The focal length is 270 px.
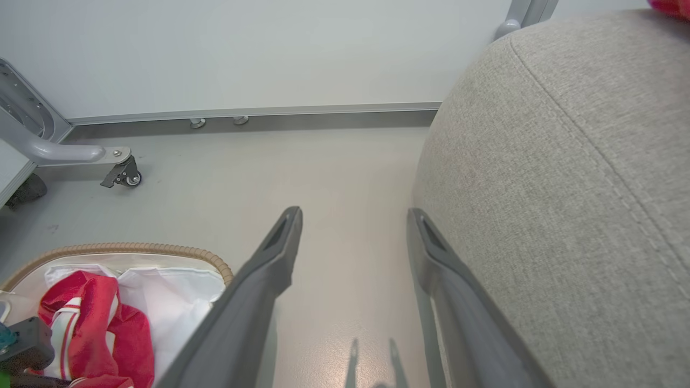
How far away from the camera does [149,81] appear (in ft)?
1.71

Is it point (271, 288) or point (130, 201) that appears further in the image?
point (130, 201)

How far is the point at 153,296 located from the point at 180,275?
0.212 feet

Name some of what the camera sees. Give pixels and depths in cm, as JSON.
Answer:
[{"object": "seat", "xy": [566, 161], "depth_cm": 13.6}, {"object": "caster leg", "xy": [122, 172], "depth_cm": 51.9}, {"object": "basket", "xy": [124, 248], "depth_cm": 30.9}]

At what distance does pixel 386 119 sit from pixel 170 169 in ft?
1.68

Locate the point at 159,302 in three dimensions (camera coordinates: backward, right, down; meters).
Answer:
(-0.348, -0.249, 0.148)

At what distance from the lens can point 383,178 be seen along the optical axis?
0.54 m

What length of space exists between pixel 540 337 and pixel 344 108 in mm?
520

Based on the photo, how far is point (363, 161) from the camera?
567mm

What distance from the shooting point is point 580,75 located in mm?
152

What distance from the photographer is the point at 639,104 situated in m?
0.13

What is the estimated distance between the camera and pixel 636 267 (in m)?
0.10

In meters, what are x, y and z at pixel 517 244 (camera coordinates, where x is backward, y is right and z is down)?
(-0.148, 0.098, 0.029)

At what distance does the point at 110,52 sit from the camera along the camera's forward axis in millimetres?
469

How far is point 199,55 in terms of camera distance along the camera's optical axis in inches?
18.82

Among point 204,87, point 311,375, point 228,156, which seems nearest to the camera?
point 311,375

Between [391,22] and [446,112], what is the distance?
0.27 metres

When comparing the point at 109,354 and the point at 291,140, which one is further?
the point at 291,140
